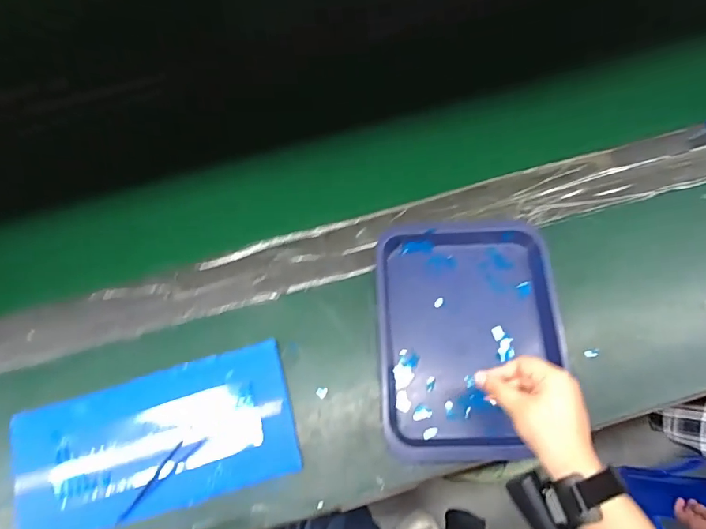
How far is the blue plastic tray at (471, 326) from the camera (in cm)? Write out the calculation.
Opposite edges: (467, 223), (467, 462)
True size ≈ 29.6 cm
Size in pixels = 462 − 223 = 239 px
Focal length ≈ 460 px
Depth = focal length × true size ÷ size in pixels = 460 × 29.6 ÷ 239 = 57.0 cm
